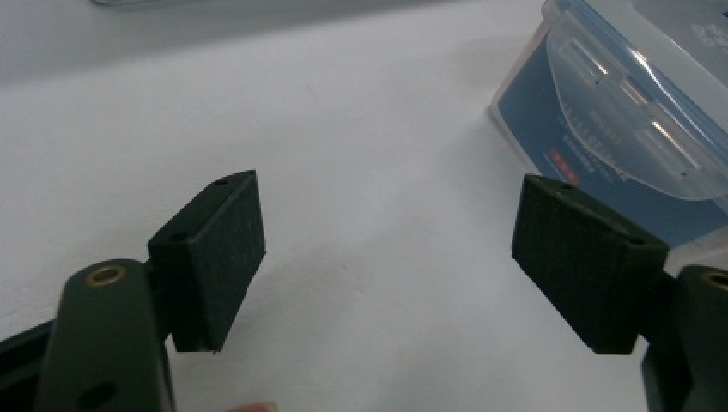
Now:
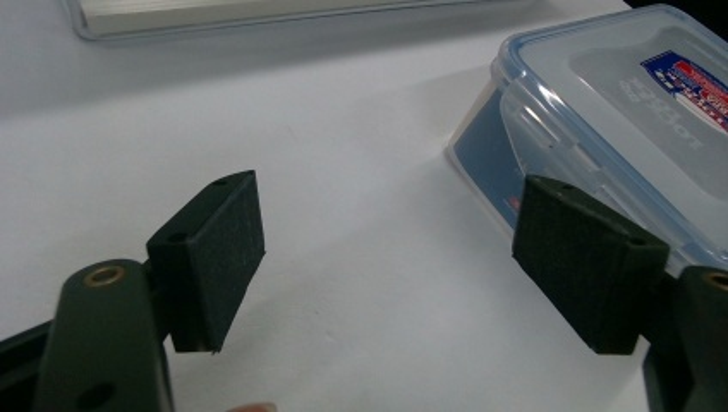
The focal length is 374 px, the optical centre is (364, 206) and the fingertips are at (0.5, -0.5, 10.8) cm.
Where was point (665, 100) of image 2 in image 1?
out of view
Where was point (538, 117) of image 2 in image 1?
[586, 49]
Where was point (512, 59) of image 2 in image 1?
out of view
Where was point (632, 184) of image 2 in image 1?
[691, 116]
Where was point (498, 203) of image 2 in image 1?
[538, 158]
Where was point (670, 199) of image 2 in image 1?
out of view
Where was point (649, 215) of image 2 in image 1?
[706, 152]
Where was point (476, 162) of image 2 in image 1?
[519, 116]
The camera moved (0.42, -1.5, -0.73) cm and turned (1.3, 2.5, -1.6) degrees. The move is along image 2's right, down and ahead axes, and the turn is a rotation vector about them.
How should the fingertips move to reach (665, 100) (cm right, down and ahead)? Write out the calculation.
Same point in image 1: out of view, so can't triangulate
Depth ≈ 16.5 cm
Right of the camera = (x - centre x) × depth / focal length = (665 - 364) × 16.5 / 374 = 13.3 cm
Down from the camera = (y - centre y) × depth / focal length = (100 - 206) × 16.5 / 374 = -4.7 cm
Offset = (right, down, depth) - fingertips = (13.3, -4.7, 16.5) - (0.5, -0.5, 10.8) = (12.8, -4.2, 5.7) cm
Between the fingers? no
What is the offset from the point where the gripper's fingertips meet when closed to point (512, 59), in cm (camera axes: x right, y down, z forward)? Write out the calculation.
Same point in image 1: out of view, so can't triangulate
Depth ≈ 15.4 cm
Right of the camera = (x - centre x) × depth / focal length = (512 - 364) × 15.4 / 374 = 6.1 cm
Down from the camera = (y - centre y) × depth / focal length = (59 - 206) × 15.4 / 374 = -6.1 cm
Offset = (right, down, depth) - fingertips = (6.1, -6.1, 15.4) - (0.5, -0.5, 10.8) = (5.6, -5.6, 4.6) cm
Between the fingers? no
